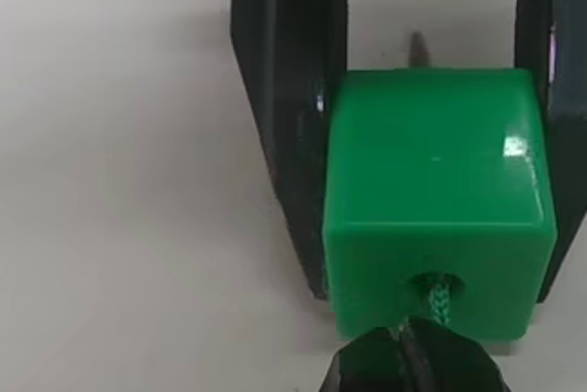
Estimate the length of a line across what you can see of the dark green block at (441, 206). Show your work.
Physical span ≈ 2.9 cm
Edges: (326, 206), (553, 206)
Span in pixels = 553 - 326 = 227 px
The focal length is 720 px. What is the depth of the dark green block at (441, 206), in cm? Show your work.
Depth = focal length × physical span / span in pixels = 720 × 2.9 / 227 = 9.2 cm
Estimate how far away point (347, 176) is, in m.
0.096
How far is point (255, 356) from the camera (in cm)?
11.1
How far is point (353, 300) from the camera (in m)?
0.101
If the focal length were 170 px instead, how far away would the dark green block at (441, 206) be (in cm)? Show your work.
Depth = focal length × physical span / span in pixels = 170 × 2.9 / 227 = 2.2 cm
